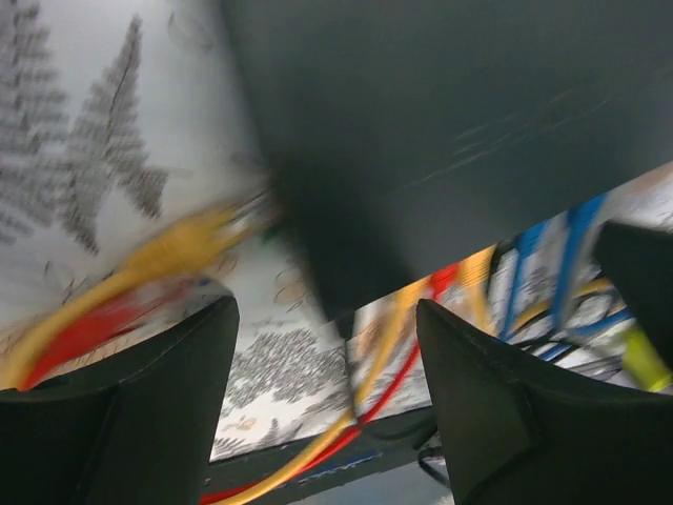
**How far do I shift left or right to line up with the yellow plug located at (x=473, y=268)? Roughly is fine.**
7 centimeters to the right

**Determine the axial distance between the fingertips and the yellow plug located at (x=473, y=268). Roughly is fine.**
5 centimeters

